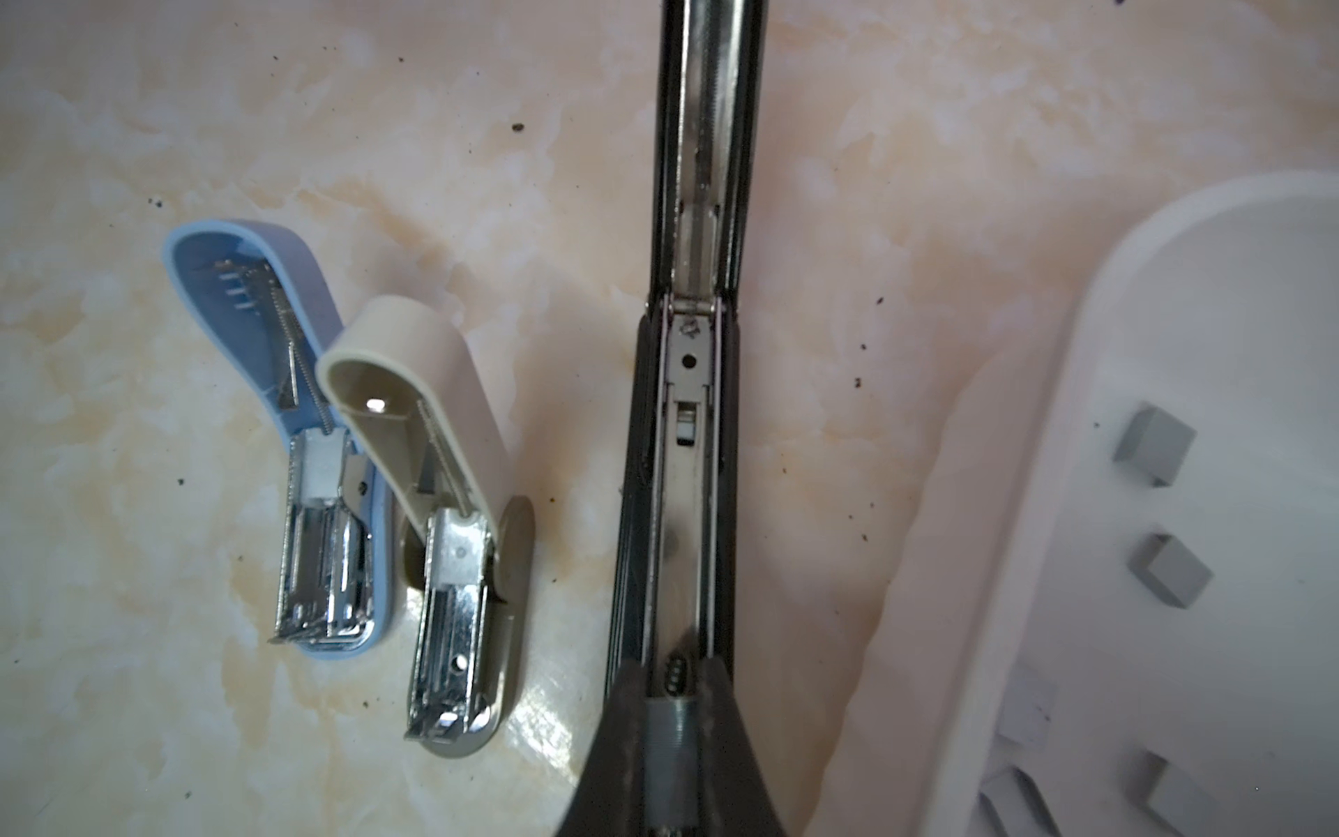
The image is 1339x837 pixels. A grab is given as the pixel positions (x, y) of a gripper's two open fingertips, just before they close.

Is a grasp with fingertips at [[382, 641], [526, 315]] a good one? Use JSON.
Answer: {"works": true}

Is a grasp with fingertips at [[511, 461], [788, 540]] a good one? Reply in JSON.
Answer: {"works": false, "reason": "misses"}

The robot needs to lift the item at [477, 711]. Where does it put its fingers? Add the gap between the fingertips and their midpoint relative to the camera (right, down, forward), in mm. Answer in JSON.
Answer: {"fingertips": [[302, 435], [569, 490]], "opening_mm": 63, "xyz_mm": [-53, 9, 106]}

